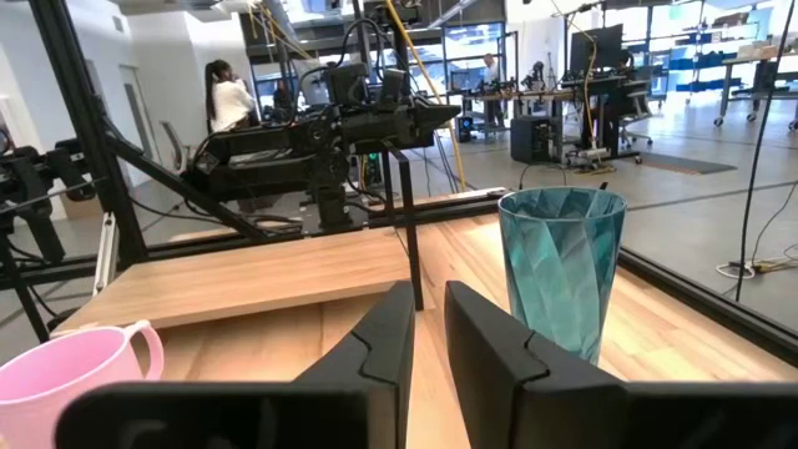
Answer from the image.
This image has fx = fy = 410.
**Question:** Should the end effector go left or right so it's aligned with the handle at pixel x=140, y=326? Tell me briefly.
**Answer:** Left, judging by the image.

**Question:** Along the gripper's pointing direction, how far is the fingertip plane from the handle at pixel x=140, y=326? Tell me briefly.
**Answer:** Roughly 20.4 centimeters.

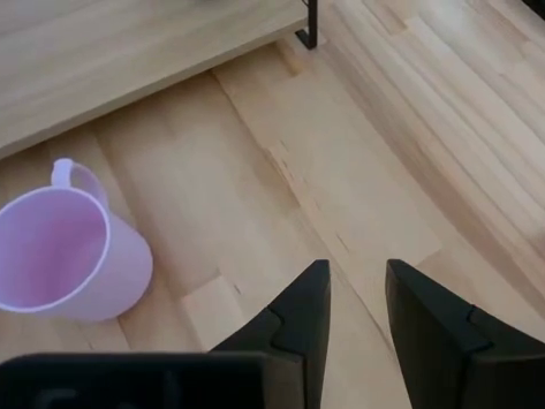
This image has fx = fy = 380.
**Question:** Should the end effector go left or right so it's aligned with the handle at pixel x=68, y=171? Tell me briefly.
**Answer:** Left, judging by the image.

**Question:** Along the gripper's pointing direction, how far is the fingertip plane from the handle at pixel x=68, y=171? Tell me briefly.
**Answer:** Roughly 17.6 centimeters.

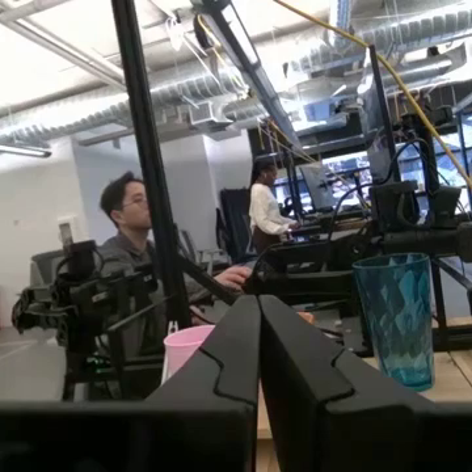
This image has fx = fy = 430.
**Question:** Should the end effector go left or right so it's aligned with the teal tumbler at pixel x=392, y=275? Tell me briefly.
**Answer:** Right, judging by the image.

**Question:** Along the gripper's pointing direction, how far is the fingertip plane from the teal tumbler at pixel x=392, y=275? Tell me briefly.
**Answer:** Roughly 34.8 centimeters.

